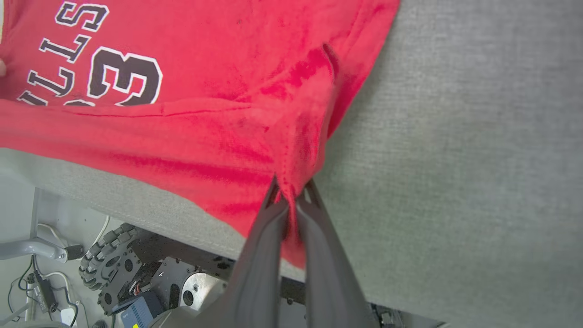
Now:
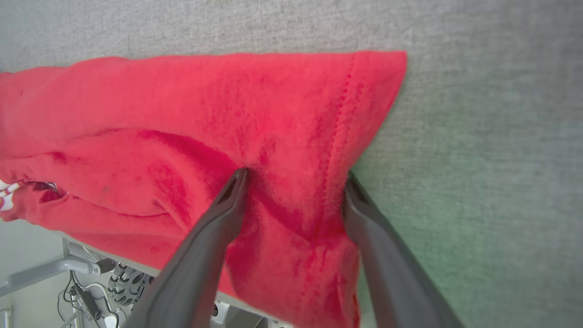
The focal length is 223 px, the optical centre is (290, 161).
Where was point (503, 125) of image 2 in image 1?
[475, 76]
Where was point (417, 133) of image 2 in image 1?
[415, 80]
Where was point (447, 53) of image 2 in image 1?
[437, 26]
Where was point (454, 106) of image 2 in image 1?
[441, 62]
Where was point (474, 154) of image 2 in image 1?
[456, 96]
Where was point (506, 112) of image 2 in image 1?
[477, 67]
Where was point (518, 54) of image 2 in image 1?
[483, 28]
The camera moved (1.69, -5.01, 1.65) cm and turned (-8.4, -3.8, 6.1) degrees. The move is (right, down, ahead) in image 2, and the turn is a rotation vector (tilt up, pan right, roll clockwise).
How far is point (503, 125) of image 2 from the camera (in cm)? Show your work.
Same point in image 1: (475, 76)
Lens distortion: too large to triangulate
Depth ≈ 6.9 cm
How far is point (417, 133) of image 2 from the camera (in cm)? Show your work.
Same point in image 1: (415, 80)
Lens distortion: small
With the camera's turn undone = (415, 80) rotated by (8.4, 3.8, -6.1) degrees = (433, 21)
Shift in y = 21 - 133 = -112 px
Pixels from centre = 21 - 161 = -140 px
Depth = (focal length · move down - pixels from centre · move ahead) / shift = (223 · (-5.01) - (-140) · 1.65) / (-112) = (-1117.23 - (-231)) / (-112) = -886.23 / (-112) = 7.9 cm
